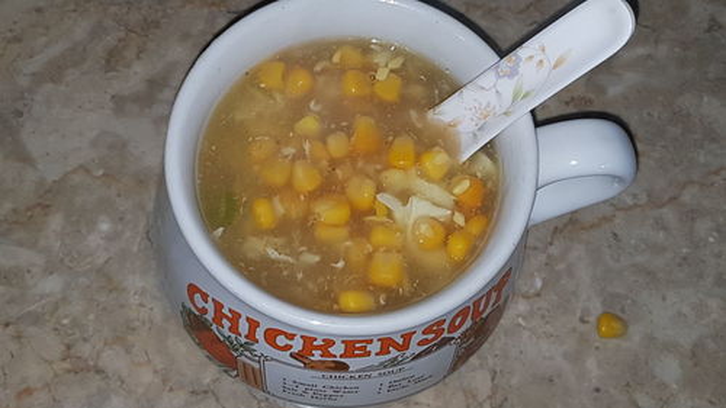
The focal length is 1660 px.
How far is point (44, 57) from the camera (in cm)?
61.9
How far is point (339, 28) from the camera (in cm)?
52.0
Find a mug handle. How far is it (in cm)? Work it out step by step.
Pixel: (581, 166)
Endpoints: (530, 215), (625, 131)
Apparent span = sqrt((625 - 530)^2 + (215 - 131)^2) = 127 px
Actual span: about 3.8 cm
Distance from the camera = focal length * actual span / apparent span = 1660 * 3.8 / 127 = 49.7 cm
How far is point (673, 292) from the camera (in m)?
0.59
